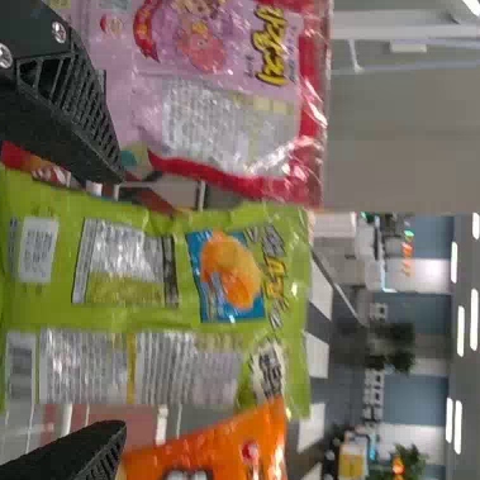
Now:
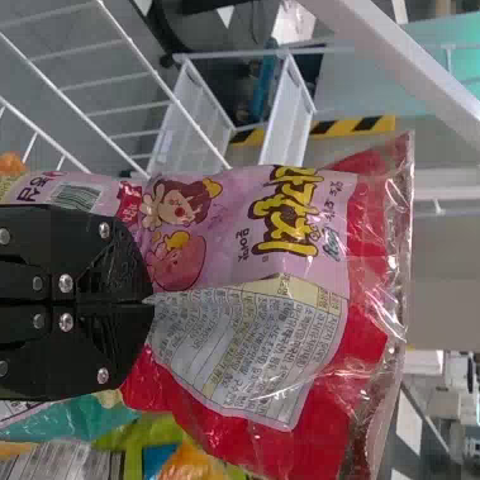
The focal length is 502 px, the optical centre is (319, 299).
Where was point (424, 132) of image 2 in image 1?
out of view
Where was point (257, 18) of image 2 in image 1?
out of view
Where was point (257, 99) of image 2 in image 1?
out of view
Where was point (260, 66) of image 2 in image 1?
out of view
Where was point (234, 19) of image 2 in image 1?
out of view
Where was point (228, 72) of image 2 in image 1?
out of view
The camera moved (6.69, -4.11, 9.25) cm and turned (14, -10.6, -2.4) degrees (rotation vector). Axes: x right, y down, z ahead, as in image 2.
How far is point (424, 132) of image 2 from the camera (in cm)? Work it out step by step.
Same point in image 1: out of view, so can't triangulate
Depth by eye ≈ 184.1 cm
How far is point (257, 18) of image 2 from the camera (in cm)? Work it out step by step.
Same point in image 1: out of view, so can't triangulate
Depth by eye ≈ 255.7 cm
